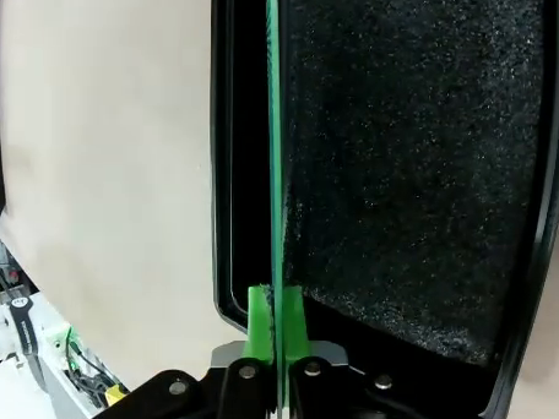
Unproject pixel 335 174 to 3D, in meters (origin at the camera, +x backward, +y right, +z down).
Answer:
(-0.166, 0.021, -0.013)

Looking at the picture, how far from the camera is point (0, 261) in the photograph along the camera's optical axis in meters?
1.683

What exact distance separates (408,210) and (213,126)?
0.084 metres

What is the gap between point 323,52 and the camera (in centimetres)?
15.8

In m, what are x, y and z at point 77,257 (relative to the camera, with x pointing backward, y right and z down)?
(-0.416, -0.205, 0.051)

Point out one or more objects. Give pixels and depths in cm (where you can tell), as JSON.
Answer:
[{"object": "tray", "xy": [226, 75], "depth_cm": 17.0}, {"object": "PCB", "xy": [275, 124]}]

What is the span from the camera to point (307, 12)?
15.8 cm

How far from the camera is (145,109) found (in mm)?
273

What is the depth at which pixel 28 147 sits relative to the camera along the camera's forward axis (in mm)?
475

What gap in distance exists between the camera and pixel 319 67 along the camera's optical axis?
16.1cm

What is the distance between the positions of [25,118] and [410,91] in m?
0.493

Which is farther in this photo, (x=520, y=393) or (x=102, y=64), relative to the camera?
(x=102, y=64)

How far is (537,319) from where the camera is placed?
0.439 ft

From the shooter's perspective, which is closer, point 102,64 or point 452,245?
point 452,245

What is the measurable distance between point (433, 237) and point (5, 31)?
623mm

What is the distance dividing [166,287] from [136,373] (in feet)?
0.443

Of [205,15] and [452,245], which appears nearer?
[452,245]

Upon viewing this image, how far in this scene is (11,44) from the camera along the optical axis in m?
0.480
